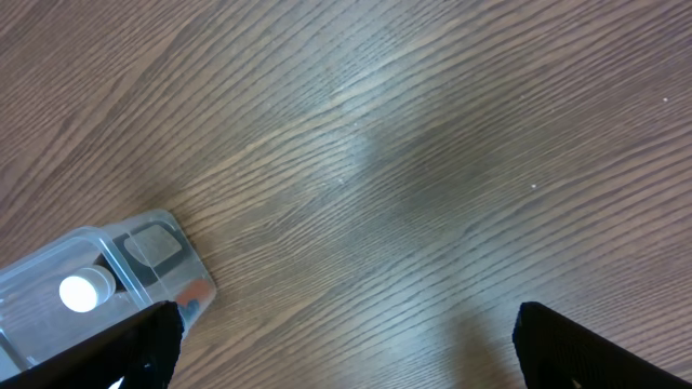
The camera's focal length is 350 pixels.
Need the farther of the spot at <156, 72> and the spot at <292, 365> from the camera.
spot at <292, 365>
Need the farther of the spot at <193, 344> and the spot at <577, 268> from the camera.
spot at <193, 344>
The spot at <675, 265> is less than 200mm from camera, true? (yes/no)
No
Along the viewing direction, how far away is the spot at <380, 281>? (Unit: millimetres) Digits only.
347
